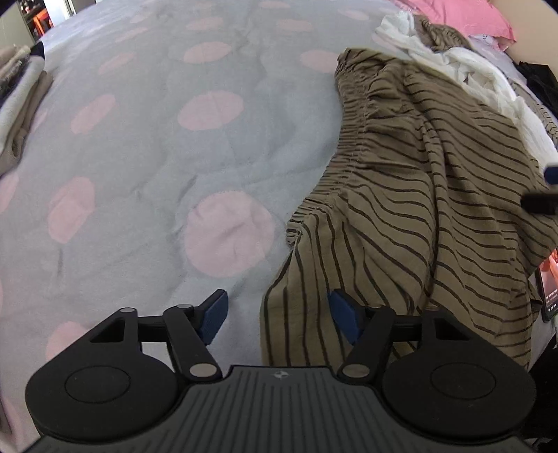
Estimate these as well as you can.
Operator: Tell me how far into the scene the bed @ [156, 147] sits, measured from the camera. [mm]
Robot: About 233 mm
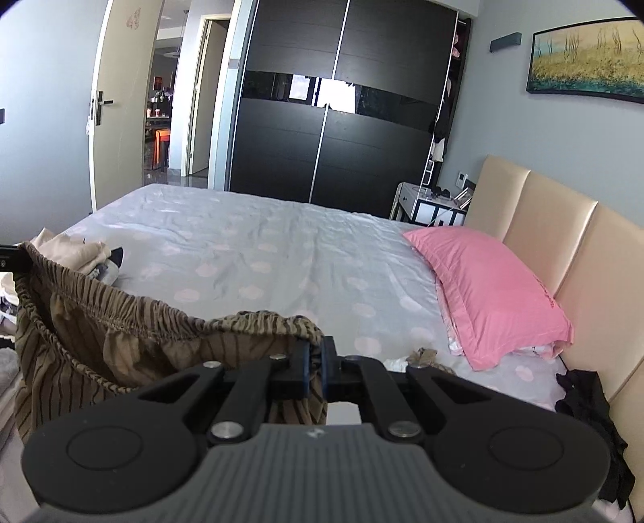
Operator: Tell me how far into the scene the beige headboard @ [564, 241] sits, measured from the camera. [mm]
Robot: About 827 mm
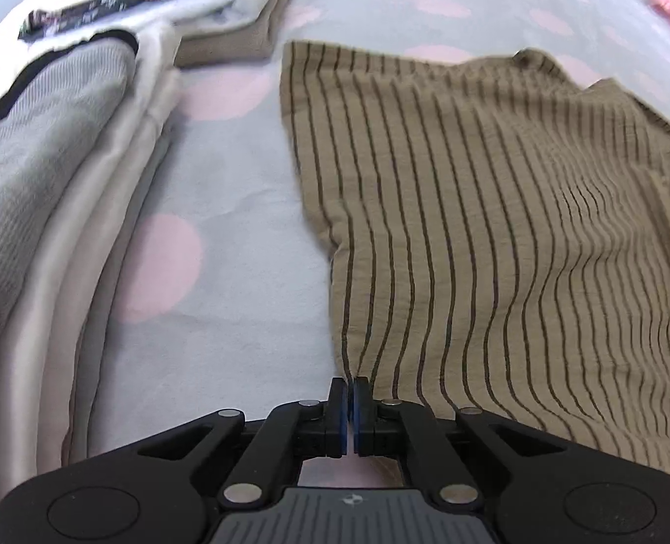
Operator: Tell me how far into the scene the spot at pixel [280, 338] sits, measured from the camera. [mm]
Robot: About 182 mm
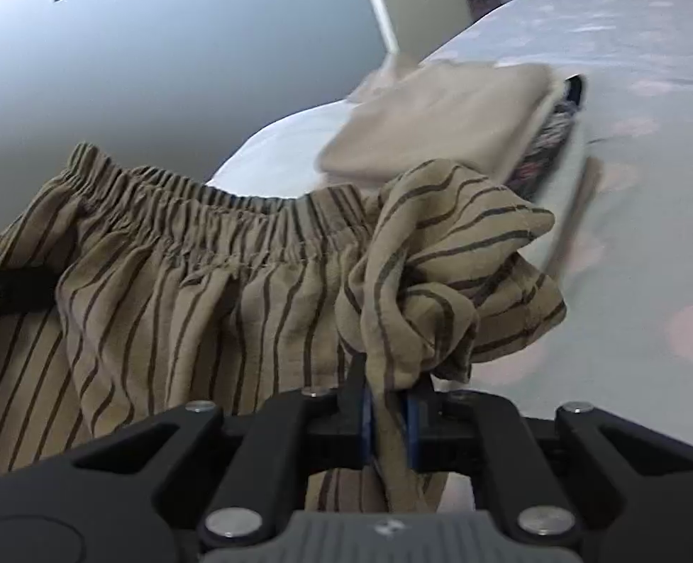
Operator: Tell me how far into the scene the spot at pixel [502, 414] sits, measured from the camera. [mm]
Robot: About 87 mm
